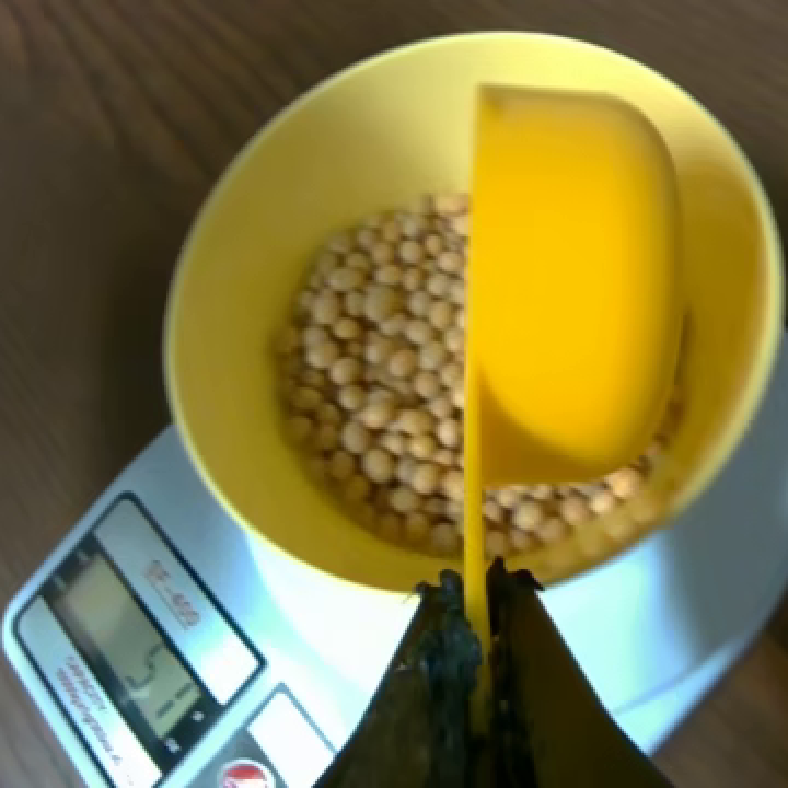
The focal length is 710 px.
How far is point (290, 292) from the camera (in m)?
0.175
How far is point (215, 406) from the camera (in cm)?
14.7
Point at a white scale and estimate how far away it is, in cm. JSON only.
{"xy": [198, 666], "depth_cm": 18.9}
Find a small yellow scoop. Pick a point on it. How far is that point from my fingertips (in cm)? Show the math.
Where the fingertips would meet: at (455, 651), depth ≈ 9.5 cm
Small yellow scoop: at (574, 215), depth ≈ 8.7 cm
Forward = object depth − fingertip depth = 8.7 − 9.5 = -0.8 cm
Right of the fingertips ≈ 1.5 cm
Down from the fingertips ≈ -5.6 cm
Distance = √(forward² + right² + down²) = √((-0.8)² + 1.5² + (-5.6)²) = 5.9 cm
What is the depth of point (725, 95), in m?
0.232
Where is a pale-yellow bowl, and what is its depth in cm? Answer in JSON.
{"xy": [364, 145], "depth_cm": 16.8}
